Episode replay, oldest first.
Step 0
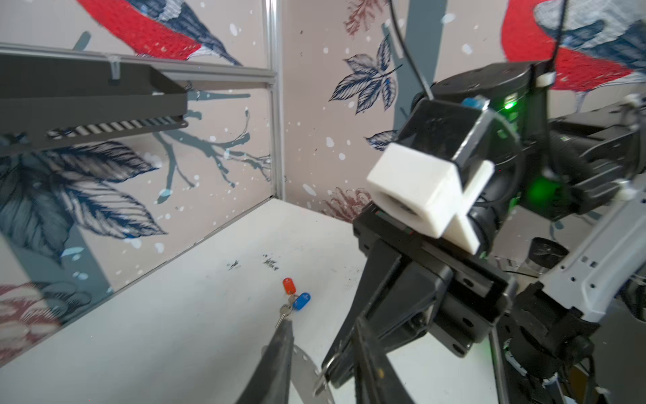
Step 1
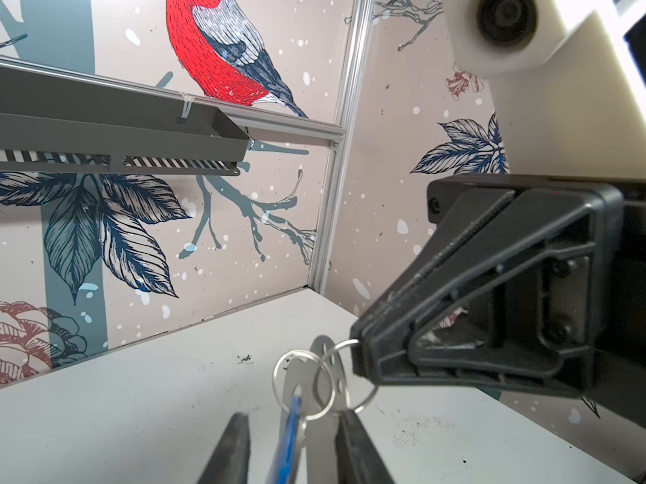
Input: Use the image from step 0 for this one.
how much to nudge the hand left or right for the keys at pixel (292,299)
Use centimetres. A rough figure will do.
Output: left: 6
